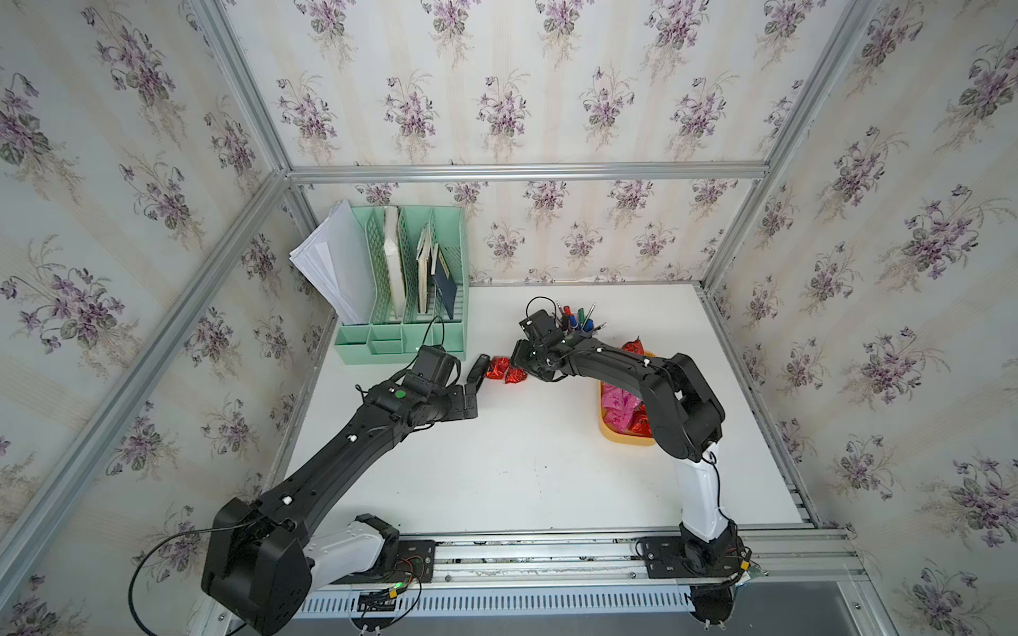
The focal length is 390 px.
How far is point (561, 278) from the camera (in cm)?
127.1
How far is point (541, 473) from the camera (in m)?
0.854
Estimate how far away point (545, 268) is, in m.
1.246
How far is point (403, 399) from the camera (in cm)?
56.3
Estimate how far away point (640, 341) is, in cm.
98.2
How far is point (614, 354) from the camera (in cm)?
64.8
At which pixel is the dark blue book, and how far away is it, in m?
(444, 282), 1.115 m
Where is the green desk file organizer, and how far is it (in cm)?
(417, 261), 99.9 cm
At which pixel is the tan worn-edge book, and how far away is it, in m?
(422, 256), 1.000 m
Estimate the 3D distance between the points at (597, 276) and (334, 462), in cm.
99.6
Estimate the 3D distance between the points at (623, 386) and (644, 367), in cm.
5.1
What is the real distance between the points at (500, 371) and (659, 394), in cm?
51.7
